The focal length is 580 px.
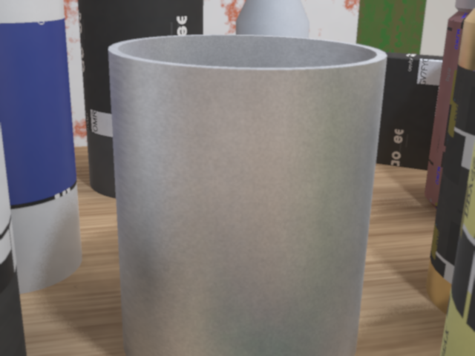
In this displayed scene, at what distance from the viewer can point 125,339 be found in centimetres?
21.2

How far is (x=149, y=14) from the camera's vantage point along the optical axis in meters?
0.327

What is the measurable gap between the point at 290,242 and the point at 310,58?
9.0 centimetres

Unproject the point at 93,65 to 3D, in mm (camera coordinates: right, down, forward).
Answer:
(-85, -66, 344)

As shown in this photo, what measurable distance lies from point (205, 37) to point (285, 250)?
0.102 meters

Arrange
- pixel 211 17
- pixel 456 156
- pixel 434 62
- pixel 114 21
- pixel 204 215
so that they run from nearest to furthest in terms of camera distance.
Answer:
pixel 204 215 → pixel 456 156 → pixel 114 21 → pixel 434 62 → pixel 211 17

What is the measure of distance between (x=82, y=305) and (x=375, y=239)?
0.518 ft

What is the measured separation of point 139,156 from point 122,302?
64mm

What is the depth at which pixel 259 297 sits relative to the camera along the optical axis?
0.176 meters

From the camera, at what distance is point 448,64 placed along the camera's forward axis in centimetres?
32.8

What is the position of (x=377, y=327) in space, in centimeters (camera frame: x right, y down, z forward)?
(5.7, 6.1, 23.7)

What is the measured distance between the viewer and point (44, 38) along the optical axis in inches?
9.19

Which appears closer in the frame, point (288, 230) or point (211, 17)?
point (288, 230)

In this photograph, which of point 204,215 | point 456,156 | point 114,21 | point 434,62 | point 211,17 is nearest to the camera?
point 204,215

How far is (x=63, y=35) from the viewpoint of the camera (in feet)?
0.810

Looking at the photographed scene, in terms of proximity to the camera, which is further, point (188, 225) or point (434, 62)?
point (434, 62)

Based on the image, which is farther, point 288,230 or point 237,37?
point 237,37

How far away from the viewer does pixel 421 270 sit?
0.933 ft

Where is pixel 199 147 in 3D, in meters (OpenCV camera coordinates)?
(-0.011, -0.008, 0.162)

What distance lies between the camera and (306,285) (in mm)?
179

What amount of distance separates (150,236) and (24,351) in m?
0.069

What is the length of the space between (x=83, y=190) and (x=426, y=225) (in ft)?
0.698

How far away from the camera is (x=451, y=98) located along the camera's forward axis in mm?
327
